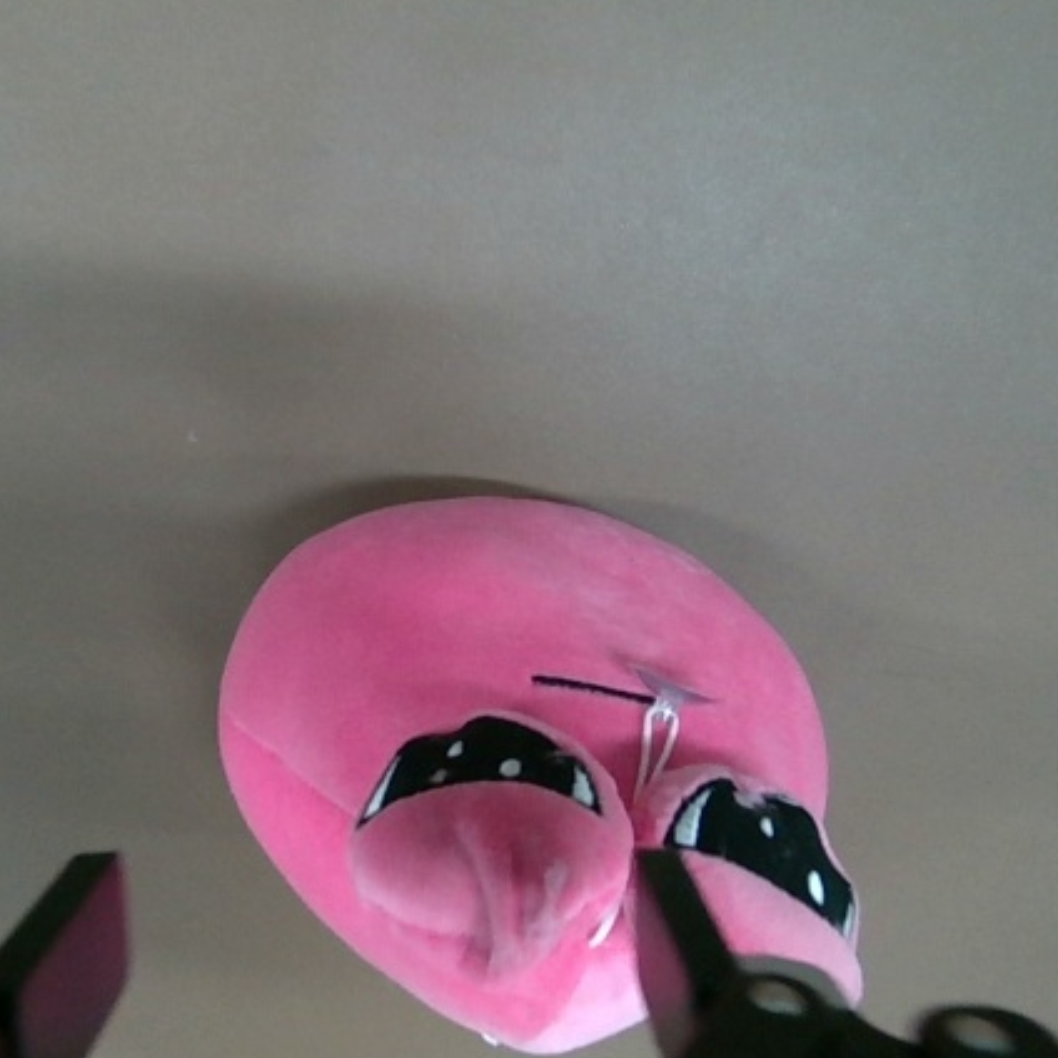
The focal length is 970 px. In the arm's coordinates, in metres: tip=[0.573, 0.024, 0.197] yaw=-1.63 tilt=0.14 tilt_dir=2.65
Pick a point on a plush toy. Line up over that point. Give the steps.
Plush toy: pixel (490, 697)
Going straight down, the gripper lands at: (401, 756)
Offset right in the image ≈ 0.018 m
Offset up in the image ≈ 0.000 m
Image right, in the arm's axes = (cos(yaw), sin(yaw)) = (cos(-1.63), sin(-1.63)) = (-0.059, -0.998)
Image up, in the arm's axes = (-sin(yaw), cos(yaw)) = (0.998, -0.059)
Move = offset right × image right + offset up × image up = 0.018 × (-0.059, -0.998) + 0.000 × (0.998, -0.059) = (-0.001, -0.018) m
Target = tip + move = (0.573, 0.024) + (-0.001, -0.018) = (0.572, 0.006) m
Length of the move = √((-0.001)² + (-0.018)²) = 0.018 m
Lined up to begin with (within 0.02 m)? 0.018 < 0.02, so yes
